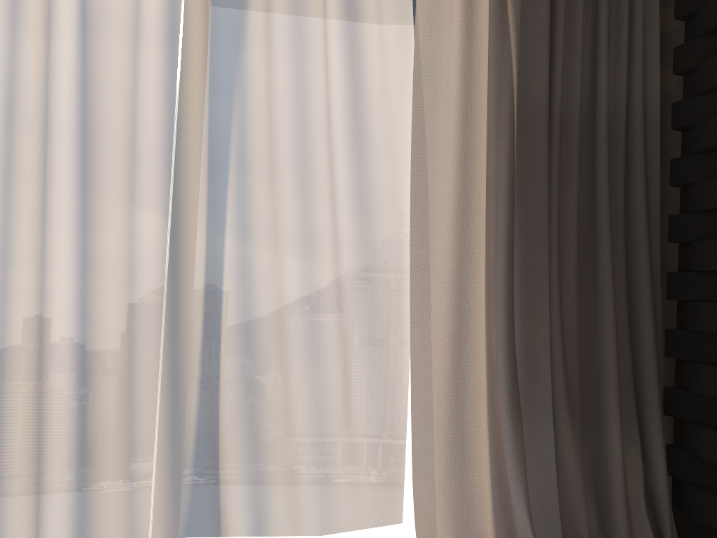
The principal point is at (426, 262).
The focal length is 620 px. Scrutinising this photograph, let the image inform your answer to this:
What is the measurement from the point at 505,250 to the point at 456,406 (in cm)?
50

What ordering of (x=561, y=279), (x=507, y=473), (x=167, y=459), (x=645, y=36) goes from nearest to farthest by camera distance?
(x=167, y=459) → (x=507, y=473) → (x=561, y=279) → (x=645, y=36)

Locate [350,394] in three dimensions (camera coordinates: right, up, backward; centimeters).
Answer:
(-22, -38, -179)

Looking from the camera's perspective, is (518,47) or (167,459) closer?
(167,459)

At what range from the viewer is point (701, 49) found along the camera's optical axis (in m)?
2.09

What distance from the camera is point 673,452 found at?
2085 mm

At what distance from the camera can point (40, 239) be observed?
1.39m

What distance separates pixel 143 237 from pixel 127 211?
0.10 metres

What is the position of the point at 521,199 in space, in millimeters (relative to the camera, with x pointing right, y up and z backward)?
(311, 204, -1999)

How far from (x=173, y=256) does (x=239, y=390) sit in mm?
399

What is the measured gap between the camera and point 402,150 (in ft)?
6.12

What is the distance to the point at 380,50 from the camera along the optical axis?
1810 mm

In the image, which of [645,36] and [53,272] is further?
[645,36]

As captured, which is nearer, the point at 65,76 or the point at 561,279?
the point at 65,76

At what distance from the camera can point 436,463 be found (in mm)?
1864

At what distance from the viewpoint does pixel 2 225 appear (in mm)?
1368

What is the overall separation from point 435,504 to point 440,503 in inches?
0.5

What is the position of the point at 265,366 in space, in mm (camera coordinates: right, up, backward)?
(-426, -275, -1632)

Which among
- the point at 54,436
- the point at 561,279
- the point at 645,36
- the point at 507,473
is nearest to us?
the point at 54,436

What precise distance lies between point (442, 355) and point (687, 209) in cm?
100

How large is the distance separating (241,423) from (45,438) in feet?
1.47

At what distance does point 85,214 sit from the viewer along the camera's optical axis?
1452 millimetres

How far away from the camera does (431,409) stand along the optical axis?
1.86m
